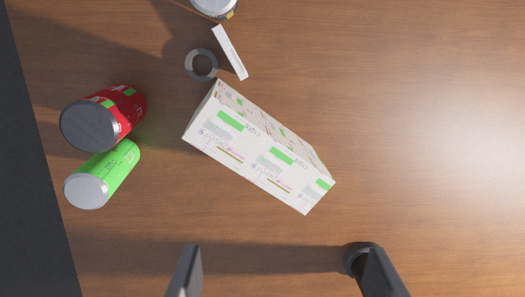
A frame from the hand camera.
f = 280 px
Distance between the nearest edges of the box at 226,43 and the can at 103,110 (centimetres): 14.5
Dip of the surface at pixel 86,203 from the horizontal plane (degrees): 0
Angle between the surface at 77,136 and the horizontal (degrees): 0
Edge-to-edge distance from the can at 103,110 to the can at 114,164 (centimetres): 2.1
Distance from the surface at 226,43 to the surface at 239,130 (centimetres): 12.9
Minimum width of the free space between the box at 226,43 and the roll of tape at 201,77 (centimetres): 1.7
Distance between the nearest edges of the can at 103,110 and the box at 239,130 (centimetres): 7.5
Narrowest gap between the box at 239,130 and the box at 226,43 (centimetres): 2.2
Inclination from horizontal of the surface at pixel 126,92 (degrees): 90
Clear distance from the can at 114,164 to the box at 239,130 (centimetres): 11.5
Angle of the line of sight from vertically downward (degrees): 23
